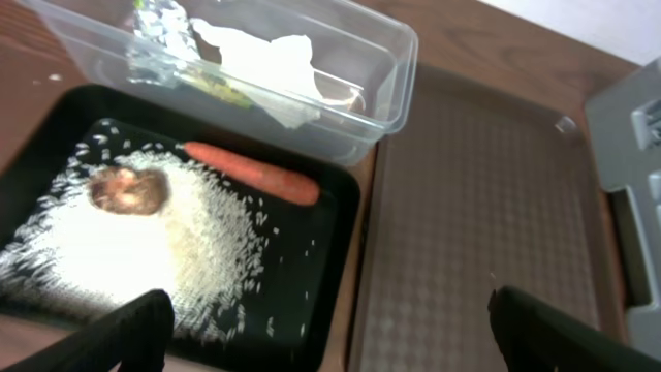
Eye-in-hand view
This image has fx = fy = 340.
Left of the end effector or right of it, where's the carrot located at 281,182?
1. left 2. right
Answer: 1. left
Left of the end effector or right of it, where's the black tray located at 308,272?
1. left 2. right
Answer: 1. left
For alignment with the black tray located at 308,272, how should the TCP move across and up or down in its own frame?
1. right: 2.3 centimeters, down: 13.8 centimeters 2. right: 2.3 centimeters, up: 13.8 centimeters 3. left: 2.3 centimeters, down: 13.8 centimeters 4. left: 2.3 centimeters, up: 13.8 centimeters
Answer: 3. left: 2.3 centimeters, down: 13.8 centimeters
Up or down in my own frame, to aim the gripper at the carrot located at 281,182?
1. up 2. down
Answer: 2. down
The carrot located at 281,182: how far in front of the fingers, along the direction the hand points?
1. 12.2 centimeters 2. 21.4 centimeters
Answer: 2. 21.4 centimeters
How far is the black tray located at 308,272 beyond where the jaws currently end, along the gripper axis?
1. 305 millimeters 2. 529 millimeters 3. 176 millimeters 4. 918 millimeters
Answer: 3. 176 millimeters
